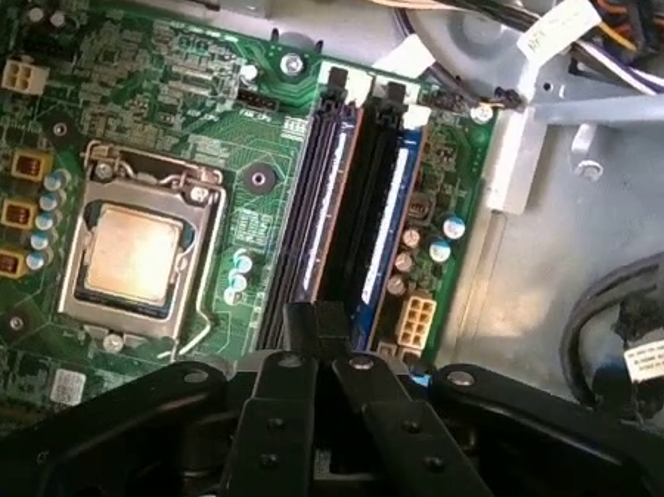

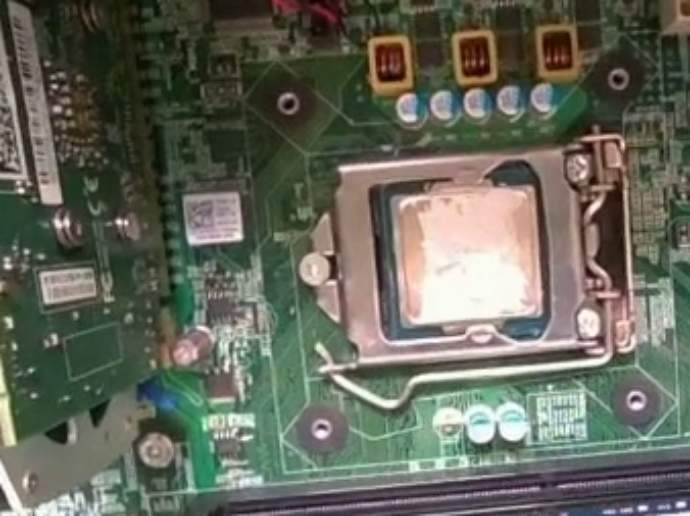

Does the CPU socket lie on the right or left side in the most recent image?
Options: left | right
right
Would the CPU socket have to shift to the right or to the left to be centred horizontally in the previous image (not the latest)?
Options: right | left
right
